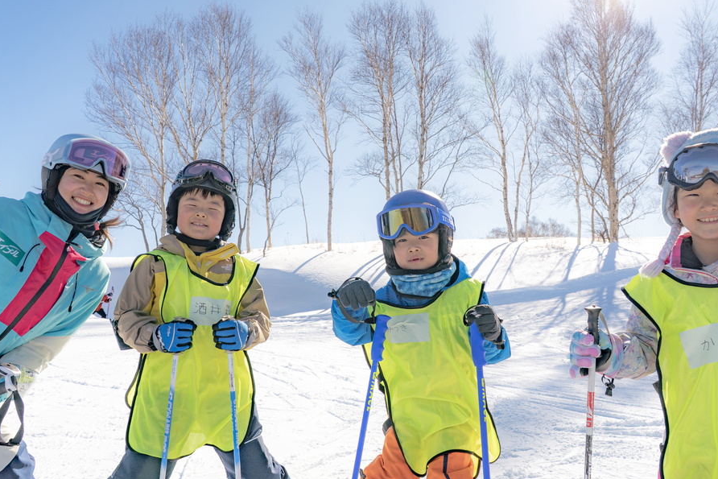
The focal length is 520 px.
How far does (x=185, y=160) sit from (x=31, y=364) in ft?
58.2

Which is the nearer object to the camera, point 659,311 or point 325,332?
point 659,311

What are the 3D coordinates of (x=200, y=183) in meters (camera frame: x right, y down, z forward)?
(-0.85, -0.30, 2.79)

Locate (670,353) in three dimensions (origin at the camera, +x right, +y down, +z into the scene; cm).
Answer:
(119, 43, 195)

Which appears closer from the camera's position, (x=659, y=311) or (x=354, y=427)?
(x=659, y=311)

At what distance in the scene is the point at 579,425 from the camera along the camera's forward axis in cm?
423

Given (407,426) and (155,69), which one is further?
(155,69)

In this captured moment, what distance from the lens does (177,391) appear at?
2.50 metres

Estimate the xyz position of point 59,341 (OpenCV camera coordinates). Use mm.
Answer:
(-1515, 517, 2659)

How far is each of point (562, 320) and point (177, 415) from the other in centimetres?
801

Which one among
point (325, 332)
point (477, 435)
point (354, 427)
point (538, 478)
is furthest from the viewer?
point (325, 332)

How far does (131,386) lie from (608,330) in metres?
2.21

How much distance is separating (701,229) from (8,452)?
3087 millimetres

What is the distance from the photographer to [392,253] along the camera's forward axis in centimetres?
268

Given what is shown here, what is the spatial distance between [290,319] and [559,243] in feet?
37.1

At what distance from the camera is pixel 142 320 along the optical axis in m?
2.45

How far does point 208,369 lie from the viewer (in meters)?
2.57

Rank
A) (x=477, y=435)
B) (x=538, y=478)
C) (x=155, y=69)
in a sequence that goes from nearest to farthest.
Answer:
1. (x=477, y=435)
2. (x=538, y=478)
3. (x=155, y=69)

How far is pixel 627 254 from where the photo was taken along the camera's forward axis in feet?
51.0

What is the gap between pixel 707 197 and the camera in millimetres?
1991

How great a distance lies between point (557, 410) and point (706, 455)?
10.2ft

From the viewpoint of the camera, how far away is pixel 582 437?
3987 mm

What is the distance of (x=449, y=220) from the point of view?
107 inches
